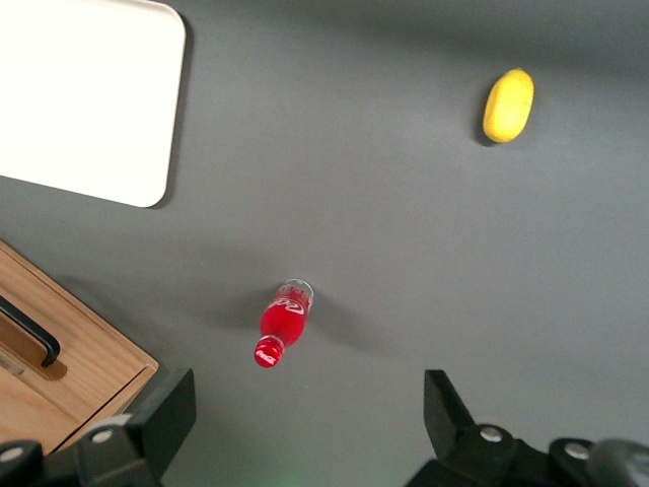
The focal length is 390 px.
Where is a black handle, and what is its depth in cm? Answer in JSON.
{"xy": [51, 344], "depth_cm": 47.6}
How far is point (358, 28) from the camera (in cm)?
50.9
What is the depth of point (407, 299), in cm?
58.1
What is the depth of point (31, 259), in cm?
59.9
